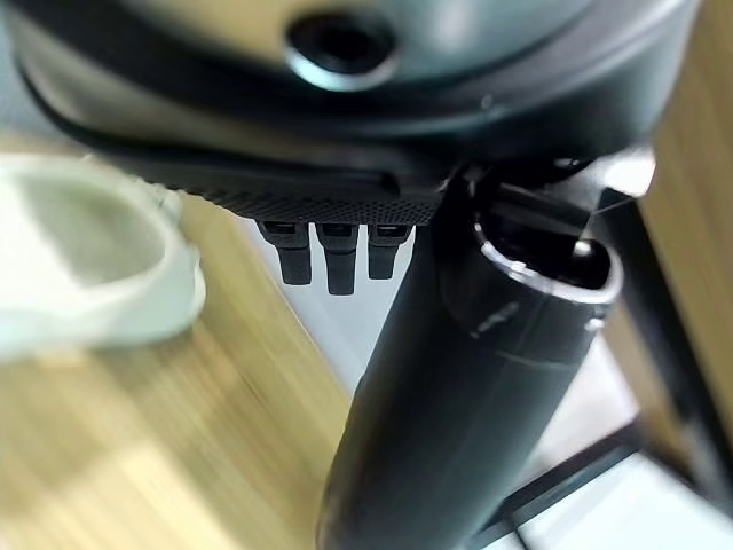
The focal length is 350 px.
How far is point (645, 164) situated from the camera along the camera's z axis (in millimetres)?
61

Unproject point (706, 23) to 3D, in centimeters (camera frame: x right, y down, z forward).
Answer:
(14.6, -12.0, 15.2)

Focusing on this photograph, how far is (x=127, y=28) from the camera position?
37 mm

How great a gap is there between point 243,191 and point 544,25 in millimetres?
51

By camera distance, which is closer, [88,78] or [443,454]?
[88,78]

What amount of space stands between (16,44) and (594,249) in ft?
0.296

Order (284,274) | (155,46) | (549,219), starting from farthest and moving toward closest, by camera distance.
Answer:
(284,274), (549,219), (155,46)

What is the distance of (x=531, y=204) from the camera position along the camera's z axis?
60mm

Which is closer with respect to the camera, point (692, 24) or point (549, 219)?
point (549, 219)

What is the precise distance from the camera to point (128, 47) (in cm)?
3.9

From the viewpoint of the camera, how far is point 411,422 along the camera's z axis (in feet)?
0.239

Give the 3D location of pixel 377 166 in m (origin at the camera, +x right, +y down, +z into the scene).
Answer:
(-0.001, -0.019, 0.054)

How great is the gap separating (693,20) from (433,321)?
0.202 meters

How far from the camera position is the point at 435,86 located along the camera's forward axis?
0.044m

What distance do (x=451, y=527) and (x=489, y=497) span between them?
13 mm

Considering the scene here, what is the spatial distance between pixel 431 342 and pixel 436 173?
31 millimetres

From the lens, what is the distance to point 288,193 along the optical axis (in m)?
0.063

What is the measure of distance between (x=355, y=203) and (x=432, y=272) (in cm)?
2.0

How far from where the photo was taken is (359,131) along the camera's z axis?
4.7 cm

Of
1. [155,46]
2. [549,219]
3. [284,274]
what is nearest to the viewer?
[155,46]

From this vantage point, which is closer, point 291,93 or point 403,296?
point 291,93

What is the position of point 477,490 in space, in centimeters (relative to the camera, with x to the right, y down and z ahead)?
(2.1, 4.4, 7.6)

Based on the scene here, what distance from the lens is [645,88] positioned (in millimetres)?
44
